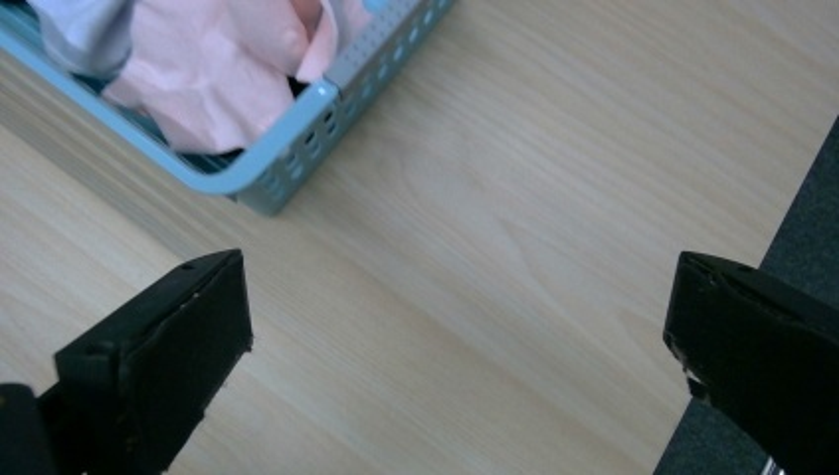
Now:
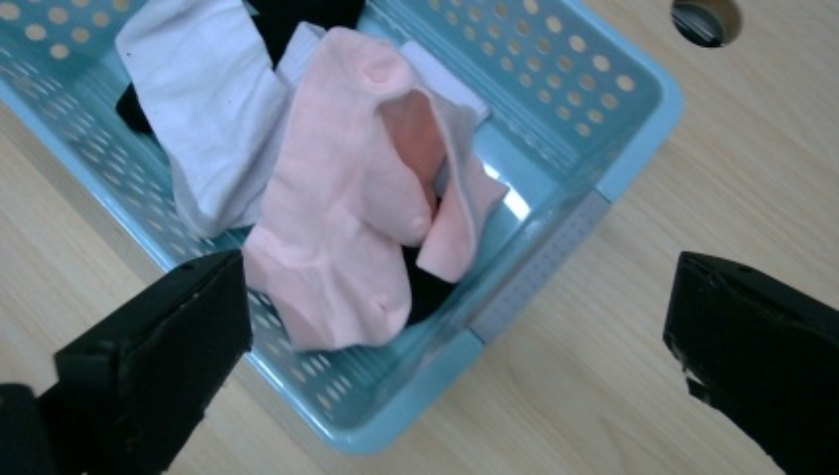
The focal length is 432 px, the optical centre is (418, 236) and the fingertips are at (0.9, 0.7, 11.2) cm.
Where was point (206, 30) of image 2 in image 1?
out of view
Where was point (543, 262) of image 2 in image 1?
[388, 12]
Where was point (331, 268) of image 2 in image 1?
[211, 89]
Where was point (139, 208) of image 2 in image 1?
out of view
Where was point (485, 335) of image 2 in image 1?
[338, 79]
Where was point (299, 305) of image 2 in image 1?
[178, 116]
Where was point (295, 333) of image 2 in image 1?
[173, 137]
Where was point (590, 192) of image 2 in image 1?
out of view
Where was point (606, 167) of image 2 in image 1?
out of view
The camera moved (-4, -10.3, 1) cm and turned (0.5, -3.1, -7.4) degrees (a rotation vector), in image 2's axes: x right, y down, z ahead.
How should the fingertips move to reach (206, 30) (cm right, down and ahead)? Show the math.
Same point in image 1: out of view, so can't triangulate
Estimated depth ≈ 26.6 cm
Right of the camera ≈ -13.2 cm
Down from the camera ≈ -12.9 cm
Offset = (right, down, depth) − fingertips = (-13.2, -12.9, 26.6) − (0.9, 0.7, 11.2) = (-14.1, -13.6, 15.4) cm
Between the fingers? no
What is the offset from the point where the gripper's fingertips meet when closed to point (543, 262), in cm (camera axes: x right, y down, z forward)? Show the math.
Same point in image 1: (388, 12)
Lens distortion: small
Without the rotation = (388, 12) rotated by (-0.5, 3.1, 7.4) degrees = (440, 16)
Disparity in y = 16 − 262 = -246 px
Pixels from centre = 16 − 236 = -220 px
Depth = (focal length × move down − pixels from centre × move ahead) ÷ disparity = (432 × (-10.3) − (-220) × 1) ÷ (-246) = (-4449.6 − (-220)) ÷ (-246) = -4229.6 ÷ (-246) = 17.2 cm
Right of the camera = (x − centre x) × depth ÷ focal length = (543 − 418) × 17.2 ÷ 432 = 5.0 cm
Down from the camera = (y − centre y) × depth ÷ focal length = (262 − 236) × 17.2 ÷ 432 = 1.0 cm
Offset = (right, down, depth) − fingertips = (5.0, 1.0, 17.2) − (0.9, 0.7, 11.2) = (4.1, 0.3, 6.0) cm
Between the fingers? no
